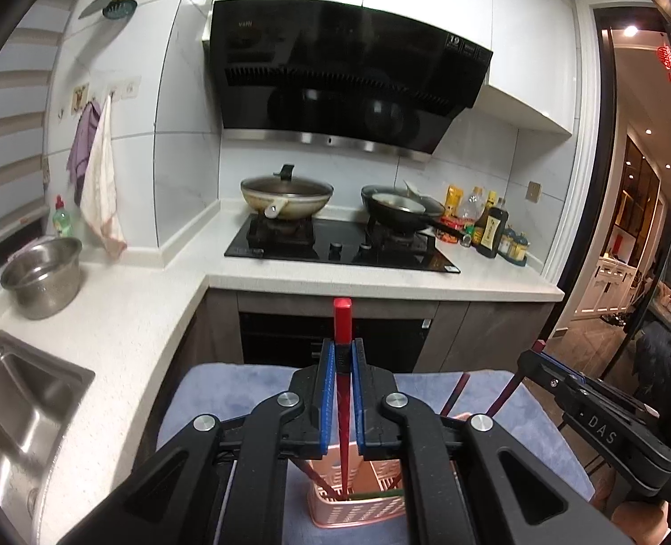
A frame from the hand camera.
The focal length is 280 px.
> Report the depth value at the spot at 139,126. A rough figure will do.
Roughly 465 mm.
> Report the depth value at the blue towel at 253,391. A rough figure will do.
Roughly 427 mm.
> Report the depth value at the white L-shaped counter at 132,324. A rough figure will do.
Roughly 431 mm.
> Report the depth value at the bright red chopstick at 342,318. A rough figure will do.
Roughly 111 mm.
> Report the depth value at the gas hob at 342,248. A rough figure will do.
Roughly 907 mm.
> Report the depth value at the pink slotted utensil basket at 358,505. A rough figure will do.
Roughly 178 mm.
